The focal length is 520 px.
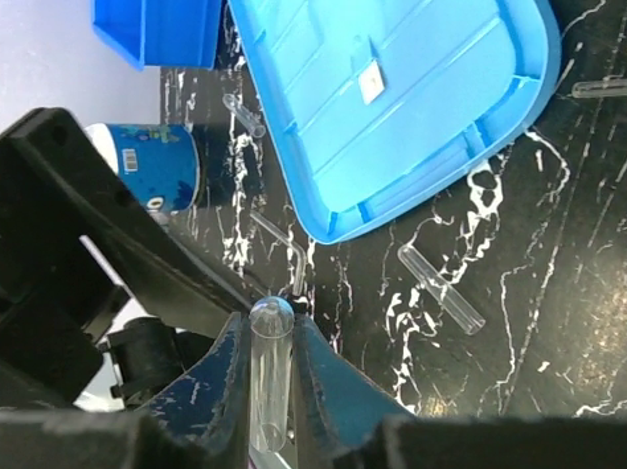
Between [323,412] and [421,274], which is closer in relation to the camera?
[323,412]

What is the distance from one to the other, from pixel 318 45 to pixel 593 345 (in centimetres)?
28.4

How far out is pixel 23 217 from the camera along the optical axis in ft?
0.603

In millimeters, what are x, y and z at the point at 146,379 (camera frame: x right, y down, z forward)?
(-163, 142, 489)

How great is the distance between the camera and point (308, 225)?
1.413 ft

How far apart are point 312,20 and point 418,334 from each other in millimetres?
253

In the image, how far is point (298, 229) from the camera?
0.477m

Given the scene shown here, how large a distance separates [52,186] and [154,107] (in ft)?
1.917

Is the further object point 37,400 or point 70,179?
point 70,179

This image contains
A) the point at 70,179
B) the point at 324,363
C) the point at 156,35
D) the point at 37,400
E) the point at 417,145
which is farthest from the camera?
the point at 156,35

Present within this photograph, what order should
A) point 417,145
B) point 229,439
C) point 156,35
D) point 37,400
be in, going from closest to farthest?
point 229,439 → point 37,400 → point 417,145 → point 156,35

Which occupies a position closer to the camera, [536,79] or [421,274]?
[536,79]

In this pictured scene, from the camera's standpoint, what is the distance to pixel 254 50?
0.478 metres

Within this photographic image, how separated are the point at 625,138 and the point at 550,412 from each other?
15.2cm

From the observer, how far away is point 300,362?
10.3cm

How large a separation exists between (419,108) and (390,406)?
0.279 meters

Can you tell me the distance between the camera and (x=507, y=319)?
0.309 meters

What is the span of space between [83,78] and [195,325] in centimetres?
59.2

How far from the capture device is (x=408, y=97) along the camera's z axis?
1.118ft

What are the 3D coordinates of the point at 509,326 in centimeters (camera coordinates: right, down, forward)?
(11.5, 5.5, 30.8)

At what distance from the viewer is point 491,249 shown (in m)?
0.314

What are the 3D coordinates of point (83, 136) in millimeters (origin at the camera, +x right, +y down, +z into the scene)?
(-86, -37, 191)

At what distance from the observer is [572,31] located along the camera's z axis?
0.263 m
